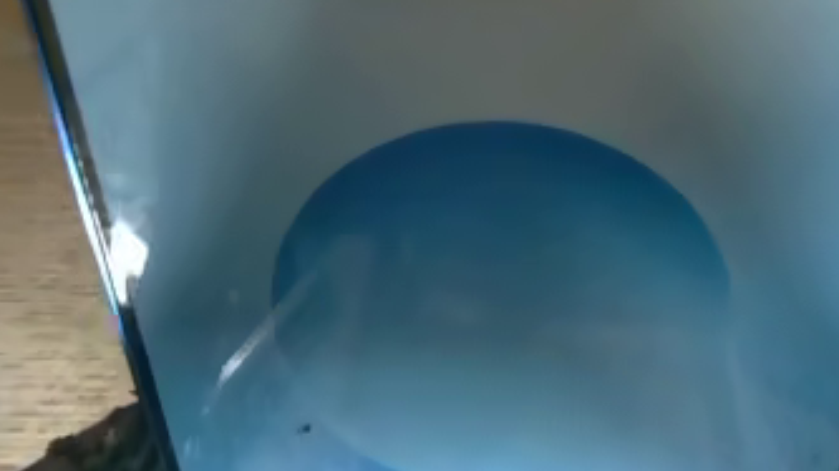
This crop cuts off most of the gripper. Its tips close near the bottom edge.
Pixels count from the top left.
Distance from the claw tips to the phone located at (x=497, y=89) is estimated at 4.8 centimeters.
